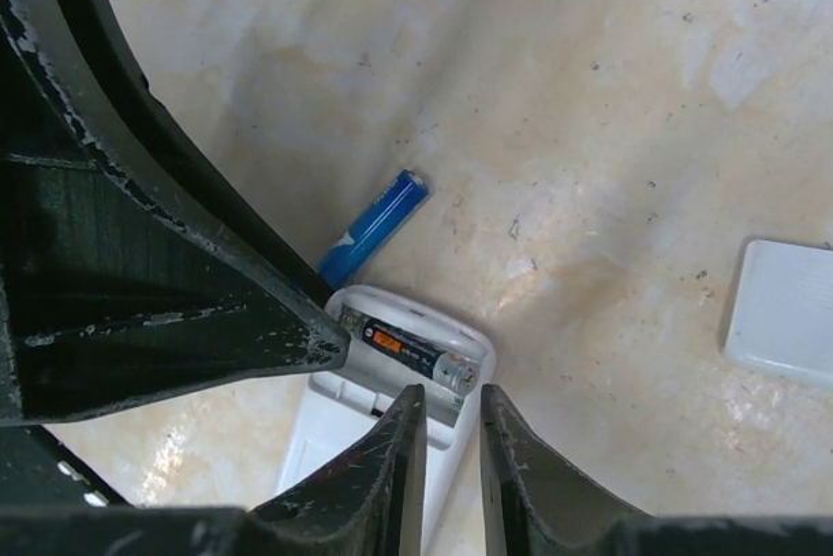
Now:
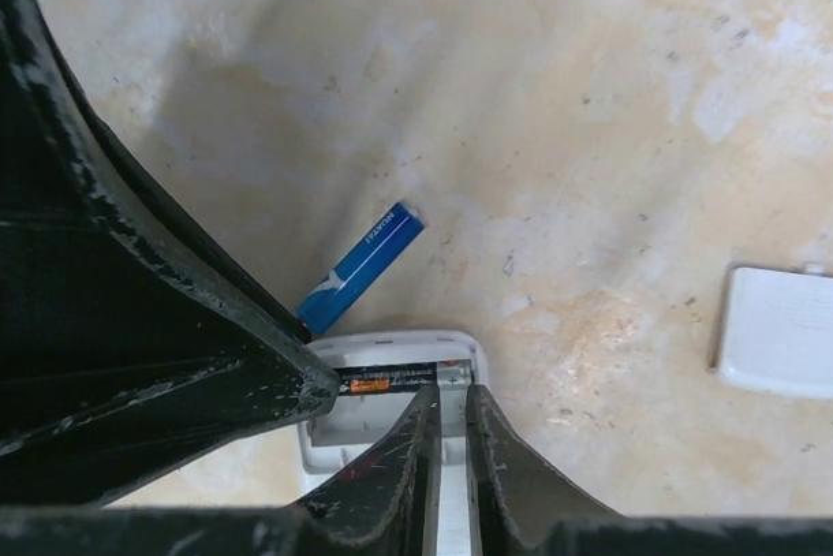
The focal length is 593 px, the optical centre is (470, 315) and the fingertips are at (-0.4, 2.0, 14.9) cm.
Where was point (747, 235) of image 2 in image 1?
[768, 206]
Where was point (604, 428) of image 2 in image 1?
[604, 399]
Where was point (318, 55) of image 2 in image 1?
[355, 34]
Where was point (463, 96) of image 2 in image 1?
[477, 66]
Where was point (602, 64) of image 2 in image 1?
[613, 29]
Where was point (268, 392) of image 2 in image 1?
[277, 339]
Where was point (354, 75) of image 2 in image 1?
[383, 51]
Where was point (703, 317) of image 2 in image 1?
[716, 292]
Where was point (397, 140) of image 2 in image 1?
[417, 109]
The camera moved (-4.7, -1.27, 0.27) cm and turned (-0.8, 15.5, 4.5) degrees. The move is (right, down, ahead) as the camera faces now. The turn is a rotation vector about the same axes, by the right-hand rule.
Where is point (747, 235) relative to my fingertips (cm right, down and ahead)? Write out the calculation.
Same point in image 1: (768, 206)
Lens distortion: small
Without the rotation = (768, 206) rotated by (0.8, -15.5, -4.5) degrees = (579, 192)
Disparity in x = 579 - 747 = -168 px
Pixels from centre = 579 - 470 = 109 px
Depth = (focal length * move right - pixels from centre * move ahead) / disparity = (593 * (-4.7) - 109 * 0.27) / (-168) = (-2787.1 - 29.43) / (-168) = -2816.53 / (-168) = 16.8 cm
Right of the camera = (x - centre x) * depth / focal length = (747 - 470) * 16.8 / 593 = 7.8 cm
Down from the camera = (y - centre y) * depth / focal length = (235 - 315) * 16.8 / 593 = -2.3 cm
Offset = (right, down, depth) - fingertips = (7.8, -2.3, 16.8) - (-0.4, 2.0, 14.9) = (8.2, -4.3, 1.9) cm
Between the fingers? no
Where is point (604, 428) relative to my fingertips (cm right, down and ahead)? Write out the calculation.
Same point in image 1: (604, 399)
Lens distortion: small
Without the rotation = (604, 399) rotated by (0.8, -15.5, -4.5) degrees = (447, 384)
Disparity in x = 447 - 604 = -157 px
Pixels from centre = 447 - 470 = -23 px
Depth = (focal length * move right - pixels from centre * move ahead) / disparity = (593 * (-4.7) - (-23) * 0.27) / (-157) = (-2787.1 - (-6.21)) / (-157) = -2780.89 / (-157) = 17.7 cm
Right of the camera = (x - centre x) * depth / focal length = (604 - 470) * 17.7 / 593 = 4.0 cm
Down from the camera = (y - centre y) * depth / focal length = (428 - 315) * 17.7 / 593 = 3.4 cm
Offset = (right, down, depth) - fingertips = (4.0, 3.4, 17.7) - (-0.4, 2.0, 14.9) = (4.4, 1.4, 2.8) cm
Between the fingers? no
